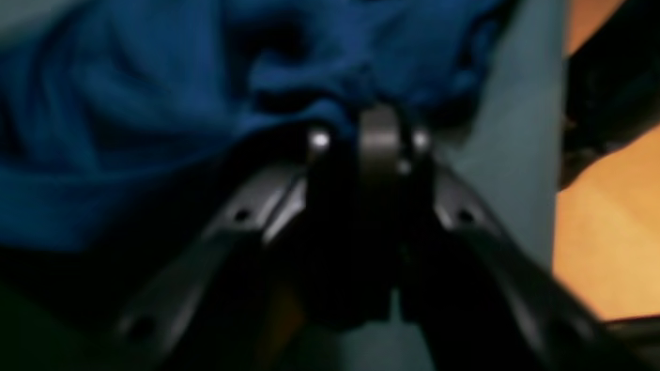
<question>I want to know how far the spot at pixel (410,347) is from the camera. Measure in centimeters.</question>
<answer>29.7 cm</answer>
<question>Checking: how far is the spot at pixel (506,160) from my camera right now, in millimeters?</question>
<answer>354 mm</answer>
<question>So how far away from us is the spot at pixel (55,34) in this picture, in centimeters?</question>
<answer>32.9 cm</answer>
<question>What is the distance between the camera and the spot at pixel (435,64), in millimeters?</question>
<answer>361 mm</answer>
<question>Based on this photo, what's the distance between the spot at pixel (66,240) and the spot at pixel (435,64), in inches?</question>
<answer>10.1 in</answer>
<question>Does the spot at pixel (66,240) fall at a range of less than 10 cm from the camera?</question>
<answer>no</answer>
